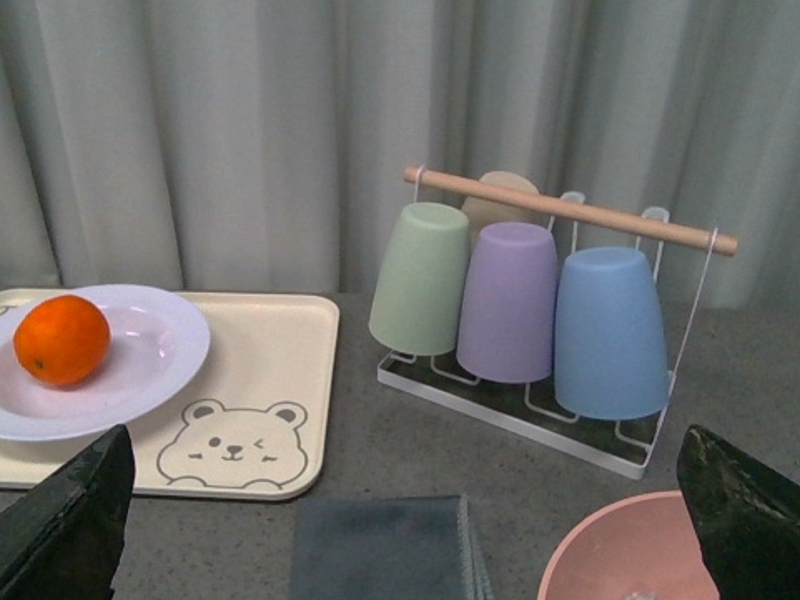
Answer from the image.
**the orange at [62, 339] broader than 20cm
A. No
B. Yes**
A

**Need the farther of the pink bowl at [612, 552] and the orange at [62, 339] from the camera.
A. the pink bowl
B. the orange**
B

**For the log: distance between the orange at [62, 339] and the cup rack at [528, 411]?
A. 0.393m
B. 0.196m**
A

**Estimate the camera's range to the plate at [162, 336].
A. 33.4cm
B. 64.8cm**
B

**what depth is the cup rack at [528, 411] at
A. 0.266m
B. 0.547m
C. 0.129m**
B

